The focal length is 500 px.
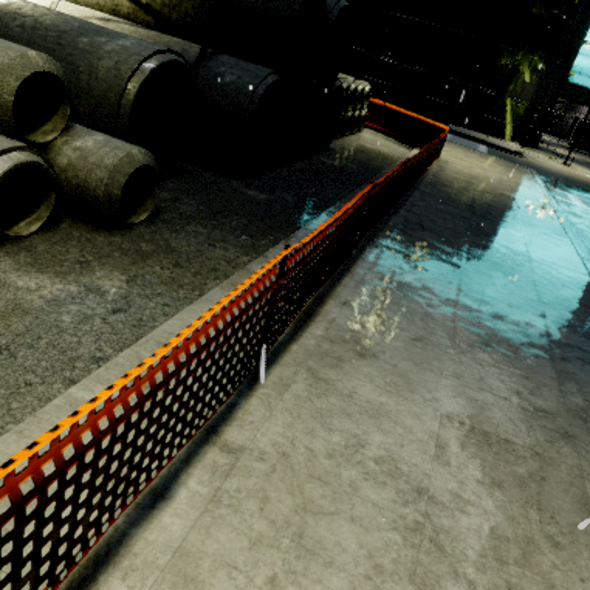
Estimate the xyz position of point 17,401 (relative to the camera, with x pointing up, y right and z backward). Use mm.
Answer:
(-705, -1816, -3578)

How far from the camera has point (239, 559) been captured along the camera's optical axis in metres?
2.72

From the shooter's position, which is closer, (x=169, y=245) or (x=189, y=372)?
(x=189, y=372)

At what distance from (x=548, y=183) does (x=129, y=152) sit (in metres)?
21.6

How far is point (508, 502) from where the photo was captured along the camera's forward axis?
11.3 ft

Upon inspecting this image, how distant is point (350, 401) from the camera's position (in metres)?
4.08

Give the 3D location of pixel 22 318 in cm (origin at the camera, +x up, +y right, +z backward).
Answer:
(-18, -220, -437)

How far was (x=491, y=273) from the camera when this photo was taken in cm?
777

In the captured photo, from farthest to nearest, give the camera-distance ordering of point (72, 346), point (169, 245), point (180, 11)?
point (180, 11) > point (169, 245) > point (72, 346)

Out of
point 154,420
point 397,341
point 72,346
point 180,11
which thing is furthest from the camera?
point 180,11

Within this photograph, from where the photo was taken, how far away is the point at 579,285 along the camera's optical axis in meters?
8.36

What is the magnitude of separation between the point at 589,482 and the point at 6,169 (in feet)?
19.3

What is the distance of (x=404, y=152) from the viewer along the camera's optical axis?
701 inches

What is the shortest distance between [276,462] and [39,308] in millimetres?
2557

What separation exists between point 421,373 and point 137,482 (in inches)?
112

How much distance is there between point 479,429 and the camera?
4.11 m

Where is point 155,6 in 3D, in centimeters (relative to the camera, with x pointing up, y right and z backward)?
(555, -262, -974)

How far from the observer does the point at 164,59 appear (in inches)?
283

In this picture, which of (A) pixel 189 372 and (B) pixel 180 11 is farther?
(B) pixel 180 11

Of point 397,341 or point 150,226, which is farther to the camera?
point 150,226

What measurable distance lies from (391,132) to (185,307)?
16746mm

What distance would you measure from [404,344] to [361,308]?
721 millimetres

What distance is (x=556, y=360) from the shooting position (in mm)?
5585
